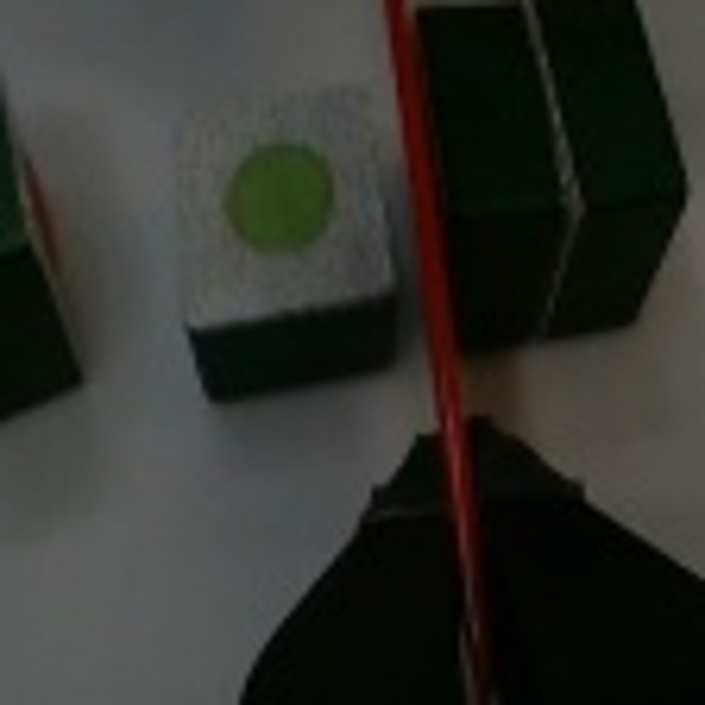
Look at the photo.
Find a green-centred block. Give the pixel, then the depth in cm. Write "n/a" for anything that's not in the picture.

(x=273, y=254), 16 centimeters

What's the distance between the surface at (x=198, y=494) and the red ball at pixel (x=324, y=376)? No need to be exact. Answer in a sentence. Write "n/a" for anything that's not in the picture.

n/a

I want to know how far the surface at (x=670, y=66) is from the camera. No need to be exact. Answer in a sentence.

In camera coordinates, the surface at (x=670, y=66) has a depth of 21 centimeters.

